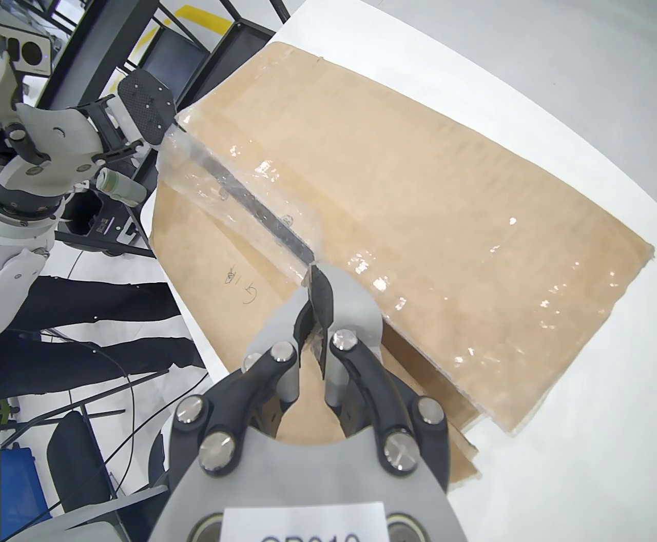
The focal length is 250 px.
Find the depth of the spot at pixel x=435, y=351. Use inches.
4.9 inches
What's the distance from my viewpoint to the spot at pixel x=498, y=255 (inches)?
4.9 inches
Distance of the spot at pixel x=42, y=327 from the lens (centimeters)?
68.0 centimeters
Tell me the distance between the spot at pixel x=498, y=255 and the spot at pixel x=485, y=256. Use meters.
0.006 meters
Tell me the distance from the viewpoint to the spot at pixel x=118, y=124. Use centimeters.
19.9 centimeters
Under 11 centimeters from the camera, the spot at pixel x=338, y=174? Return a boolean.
false
